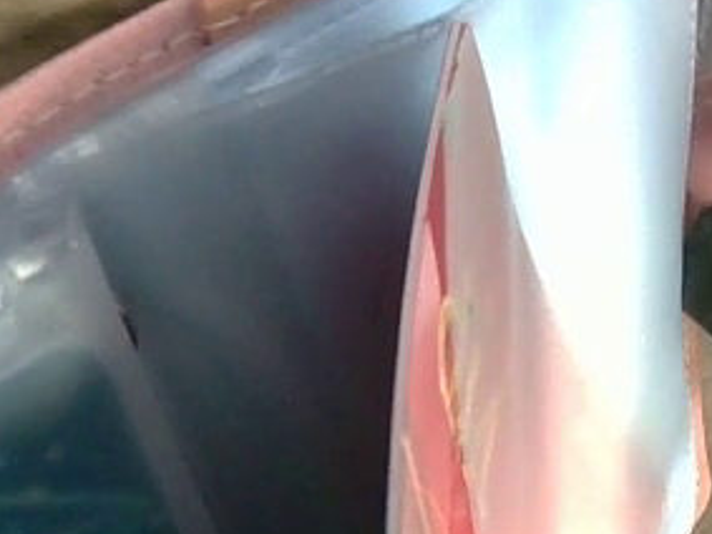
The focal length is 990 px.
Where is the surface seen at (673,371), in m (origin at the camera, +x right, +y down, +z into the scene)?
(0.040, 0.013, 0.122)

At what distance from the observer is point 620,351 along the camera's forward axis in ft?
0.361

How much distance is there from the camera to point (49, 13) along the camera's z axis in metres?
0.067

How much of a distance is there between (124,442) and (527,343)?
0.042 m

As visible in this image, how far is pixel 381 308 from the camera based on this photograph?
83 millimetres

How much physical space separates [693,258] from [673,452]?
3.0cm

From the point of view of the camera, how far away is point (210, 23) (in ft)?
0.231

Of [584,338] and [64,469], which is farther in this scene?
[584,338]

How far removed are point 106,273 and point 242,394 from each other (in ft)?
0.050

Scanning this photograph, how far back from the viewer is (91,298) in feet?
0.208

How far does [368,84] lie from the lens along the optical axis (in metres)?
0.078

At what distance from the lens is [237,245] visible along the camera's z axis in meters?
0.071

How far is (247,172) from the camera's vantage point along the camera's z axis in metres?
0.070

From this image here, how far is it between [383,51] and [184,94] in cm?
1.9

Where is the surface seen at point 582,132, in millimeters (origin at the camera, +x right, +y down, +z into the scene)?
(21, -13, 92)

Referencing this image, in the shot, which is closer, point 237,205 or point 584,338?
point 237,205

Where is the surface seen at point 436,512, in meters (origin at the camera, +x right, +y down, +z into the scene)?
(0.007, 0.020, 0.078)

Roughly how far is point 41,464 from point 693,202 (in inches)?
3.42

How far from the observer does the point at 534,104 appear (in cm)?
8.8

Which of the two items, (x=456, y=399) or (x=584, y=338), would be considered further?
(x=584, y=338)
